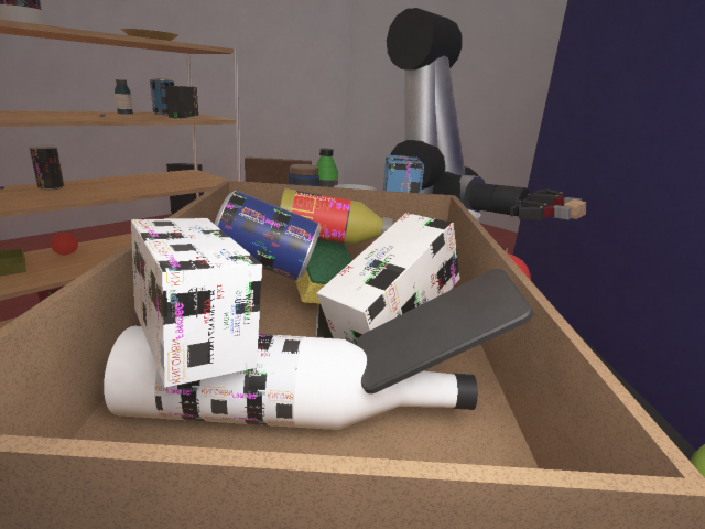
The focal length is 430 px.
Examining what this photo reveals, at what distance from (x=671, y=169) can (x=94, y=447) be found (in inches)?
36.64

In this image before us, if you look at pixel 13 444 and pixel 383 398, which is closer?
pixel 13 444

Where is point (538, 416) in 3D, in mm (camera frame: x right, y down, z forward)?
(154, 126, 361)

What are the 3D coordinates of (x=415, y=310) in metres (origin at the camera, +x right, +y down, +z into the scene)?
(0.056, 0.040, 0.381)

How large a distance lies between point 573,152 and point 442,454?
3.181 ft

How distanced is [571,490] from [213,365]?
23.1 centimetres

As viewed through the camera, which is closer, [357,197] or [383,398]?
[383,398]

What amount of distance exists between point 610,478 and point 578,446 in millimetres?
105

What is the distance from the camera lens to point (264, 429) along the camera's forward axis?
0.38 meters

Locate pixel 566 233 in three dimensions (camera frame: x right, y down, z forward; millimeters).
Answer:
(542, -79, 1098)

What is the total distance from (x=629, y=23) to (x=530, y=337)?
0.87 metres

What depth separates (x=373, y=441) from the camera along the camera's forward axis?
14.56 inches

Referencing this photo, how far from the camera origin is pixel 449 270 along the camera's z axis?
0.50 meters

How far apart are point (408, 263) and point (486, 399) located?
155 millimetres

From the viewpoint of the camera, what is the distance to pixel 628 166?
2.899 ft

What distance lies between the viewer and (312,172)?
88.8 cm

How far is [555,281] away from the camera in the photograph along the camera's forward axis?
1141 millimetres

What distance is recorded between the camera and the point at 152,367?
13.50 inches

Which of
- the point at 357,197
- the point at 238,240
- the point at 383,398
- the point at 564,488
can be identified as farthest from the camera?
the point at 357,197

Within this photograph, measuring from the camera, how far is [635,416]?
0.799ft

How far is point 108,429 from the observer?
1.194 ft

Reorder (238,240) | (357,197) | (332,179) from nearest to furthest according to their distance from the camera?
1. (238,240)
2. (357,197)
3. (332,179)
